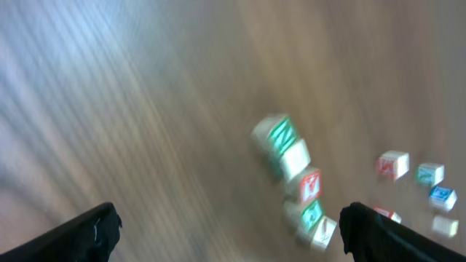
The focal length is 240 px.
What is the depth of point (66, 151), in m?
0.175
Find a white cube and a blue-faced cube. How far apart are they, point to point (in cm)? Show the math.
White cube: pixel (392, 164), depth ≈ 35.8 cm
Blue-faced cube: pixel (442, 197), depth ≈ 46.4 cm
Offset across the image ≈ 19.0 cm
Depth offset = 46.4 - 35.8 = 10.6 cm
Total distance = √(offset across the image² + depth offset²) = √(19.0² + 10.6²) = 21.8 cm
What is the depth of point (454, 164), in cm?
52.2
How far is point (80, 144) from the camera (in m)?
0.179
